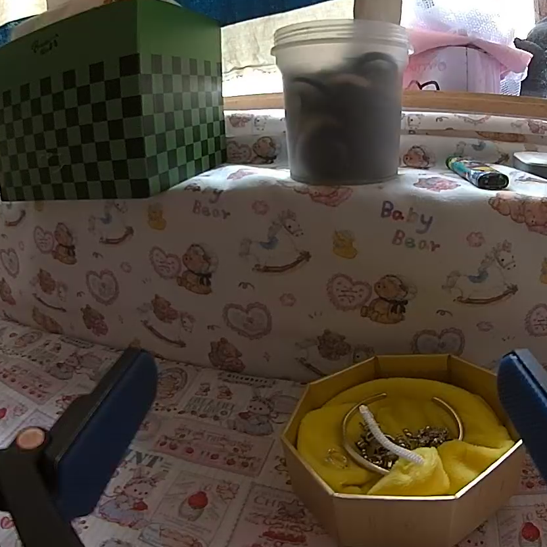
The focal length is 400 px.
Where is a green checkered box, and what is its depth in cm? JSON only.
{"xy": [106, 100], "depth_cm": 21.9}
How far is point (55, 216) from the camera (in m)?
0.28
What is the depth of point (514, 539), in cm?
14.0
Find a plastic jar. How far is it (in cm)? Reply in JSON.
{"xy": [340, 68], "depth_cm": 23.2}
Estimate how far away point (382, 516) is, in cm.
13.5
